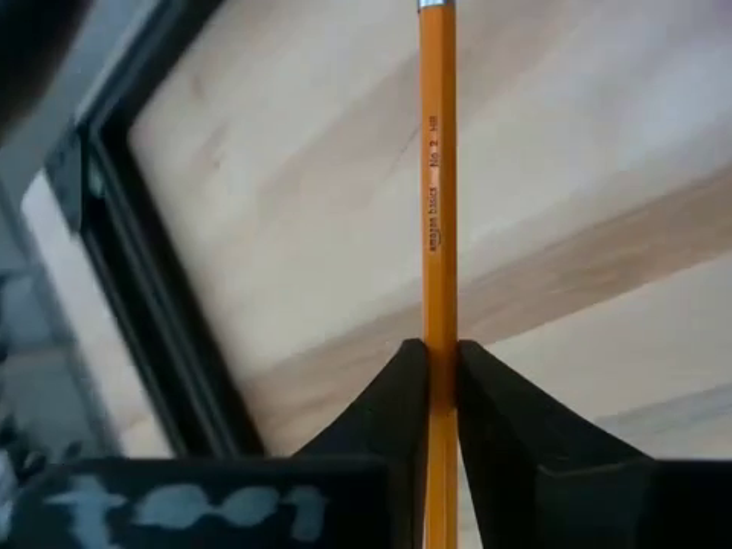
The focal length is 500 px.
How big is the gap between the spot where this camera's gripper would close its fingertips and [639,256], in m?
0.115

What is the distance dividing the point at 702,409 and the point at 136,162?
369mm

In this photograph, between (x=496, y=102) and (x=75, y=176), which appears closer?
(x=496, y=102)

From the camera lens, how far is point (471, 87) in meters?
0.209

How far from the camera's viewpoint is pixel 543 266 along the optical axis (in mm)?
202

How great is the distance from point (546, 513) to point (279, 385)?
27.3 cm

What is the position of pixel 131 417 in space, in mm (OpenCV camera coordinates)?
(-184, 113, 402)

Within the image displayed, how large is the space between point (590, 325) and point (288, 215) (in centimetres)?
17.1

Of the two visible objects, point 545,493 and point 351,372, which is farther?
point 351,372

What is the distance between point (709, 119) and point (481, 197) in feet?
0.290

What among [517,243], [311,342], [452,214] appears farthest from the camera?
[311,342]

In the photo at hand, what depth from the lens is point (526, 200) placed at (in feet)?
0.665

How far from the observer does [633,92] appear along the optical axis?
0.567 feet

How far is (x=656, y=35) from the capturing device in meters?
0.165

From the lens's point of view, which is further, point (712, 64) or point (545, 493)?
point (712, 64)

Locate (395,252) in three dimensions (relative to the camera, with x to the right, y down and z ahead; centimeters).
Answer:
(1.5, -1.1, 24.6)

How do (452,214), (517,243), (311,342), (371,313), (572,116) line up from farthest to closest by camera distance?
(311,342) > (371,313) > (517,243) > (572,116) > (452,214)

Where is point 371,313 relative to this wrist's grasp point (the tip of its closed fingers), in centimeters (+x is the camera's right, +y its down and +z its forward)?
(-1.5, 0.0, 15.2)

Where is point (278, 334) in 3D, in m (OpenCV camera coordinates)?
(-0.053, 0.037, 0.306)

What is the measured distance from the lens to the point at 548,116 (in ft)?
0.629

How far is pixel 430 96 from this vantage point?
0.292 feet

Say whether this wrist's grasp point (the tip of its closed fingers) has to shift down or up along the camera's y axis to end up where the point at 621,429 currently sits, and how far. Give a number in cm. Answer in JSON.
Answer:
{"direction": "down", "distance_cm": 4.3}

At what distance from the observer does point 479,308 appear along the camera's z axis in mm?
223

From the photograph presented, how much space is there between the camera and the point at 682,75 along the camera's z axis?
163 millimetres

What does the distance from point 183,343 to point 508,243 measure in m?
0.235

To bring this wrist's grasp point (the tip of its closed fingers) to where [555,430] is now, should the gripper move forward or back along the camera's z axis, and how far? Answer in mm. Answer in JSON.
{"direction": "back", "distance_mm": 44}

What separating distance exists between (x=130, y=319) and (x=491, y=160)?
0.284 meters
